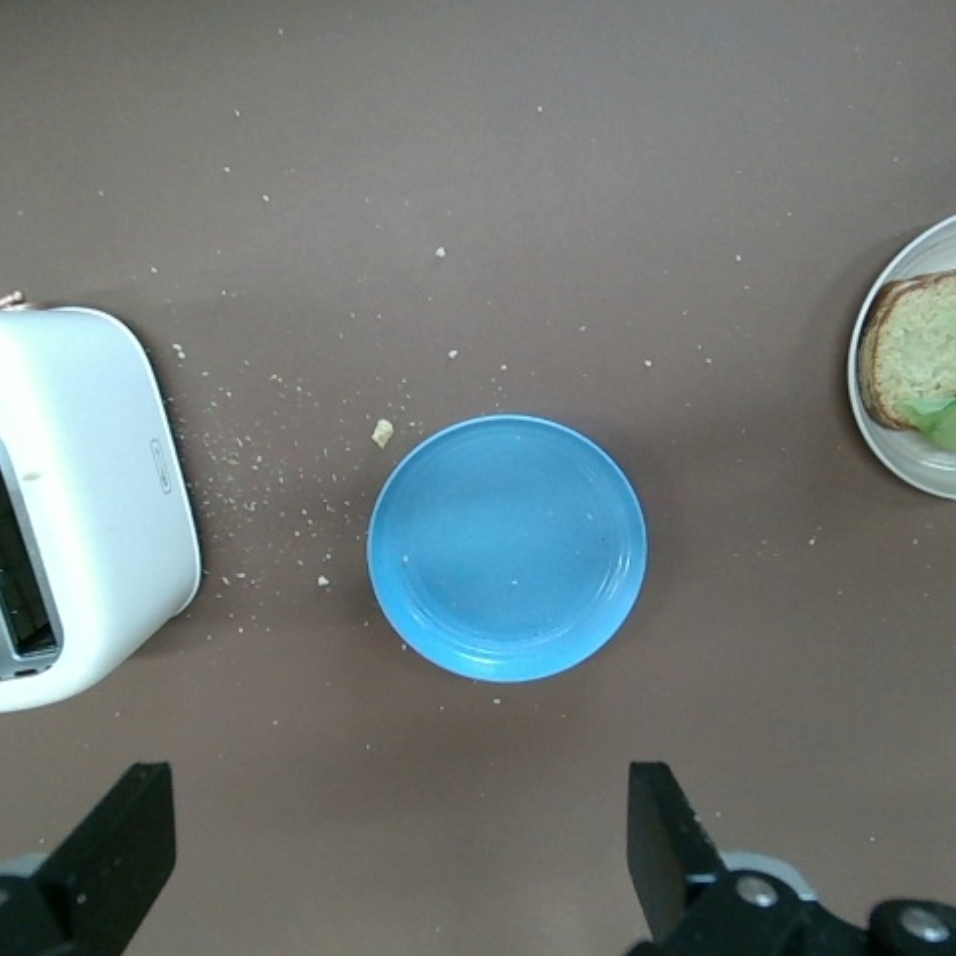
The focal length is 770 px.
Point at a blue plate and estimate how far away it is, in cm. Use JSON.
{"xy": [506, 546], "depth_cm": 56.4}
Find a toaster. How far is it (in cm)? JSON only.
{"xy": [28, 413], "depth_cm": 39.8}
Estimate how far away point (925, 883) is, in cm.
62.2
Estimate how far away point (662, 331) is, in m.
0.535
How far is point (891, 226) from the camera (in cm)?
51.7
